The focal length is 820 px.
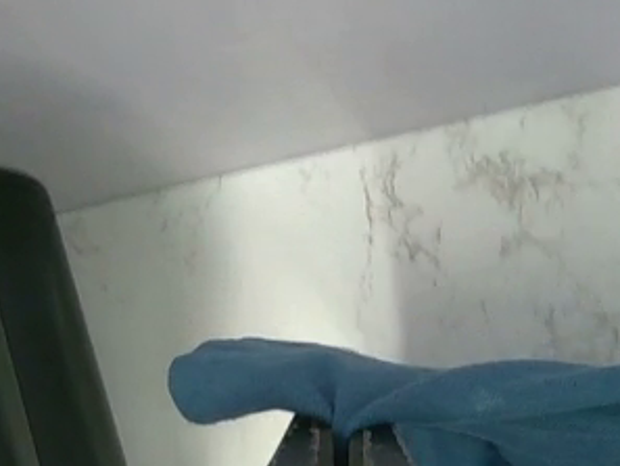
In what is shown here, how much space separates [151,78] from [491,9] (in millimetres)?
112

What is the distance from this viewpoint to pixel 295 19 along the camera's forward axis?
25.5 cm

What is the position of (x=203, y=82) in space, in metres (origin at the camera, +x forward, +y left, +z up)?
(0.283, 0.035, 0.050)

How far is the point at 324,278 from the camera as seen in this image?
0.331m

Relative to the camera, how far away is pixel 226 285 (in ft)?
1.116

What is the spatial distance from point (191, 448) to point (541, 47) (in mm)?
202

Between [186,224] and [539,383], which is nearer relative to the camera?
[539,383]

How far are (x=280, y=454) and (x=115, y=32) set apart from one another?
16.9 centimetres

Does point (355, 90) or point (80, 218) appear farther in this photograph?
point (80, 218)

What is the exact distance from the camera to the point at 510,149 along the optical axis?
1.072 ft

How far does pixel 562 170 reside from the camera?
0.319m

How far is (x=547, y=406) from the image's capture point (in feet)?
0.524

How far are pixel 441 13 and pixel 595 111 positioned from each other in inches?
3.80

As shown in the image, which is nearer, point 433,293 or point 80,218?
point 433,293

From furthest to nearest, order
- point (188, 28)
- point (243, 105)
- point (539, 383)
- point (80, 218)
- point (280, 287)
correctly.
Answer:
1. point (80, 218)
2. point (280, 287)
3. point (243, 105)
4. point (188, 28)
5. point (539, 383)

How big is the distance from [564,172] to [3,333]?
0.213m

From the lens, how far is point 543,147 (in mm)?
324

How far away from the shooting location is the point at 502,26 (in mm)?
274

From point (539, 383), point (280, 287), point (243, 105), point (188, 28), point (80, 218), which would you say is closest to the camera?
point (539, 383)

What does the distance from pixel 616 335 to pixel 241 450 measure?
0.496ft

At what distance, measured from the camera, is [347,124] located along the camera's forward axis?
1.067 feet

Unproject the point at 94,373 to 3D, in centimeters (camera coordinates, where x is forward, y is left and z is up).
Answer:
(31.4, 8.2, -5.4)

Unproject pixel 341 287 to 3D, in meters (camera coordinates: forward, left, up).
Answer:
(0.328, -0.013, -0.022)
